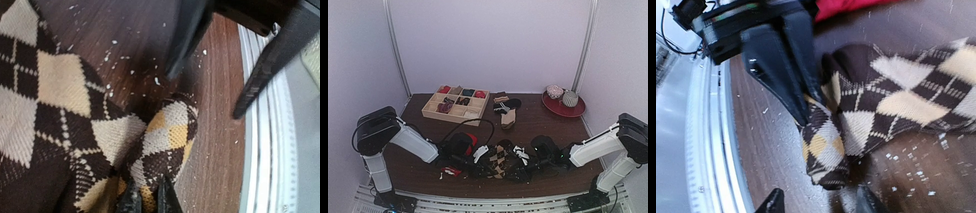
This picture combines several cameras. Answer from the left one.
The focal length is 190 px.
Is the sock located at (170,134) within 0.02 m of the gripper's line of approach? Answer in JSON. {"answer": false}
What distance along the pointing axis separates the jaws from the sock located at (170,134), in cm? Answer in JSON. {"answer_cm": 1.0}
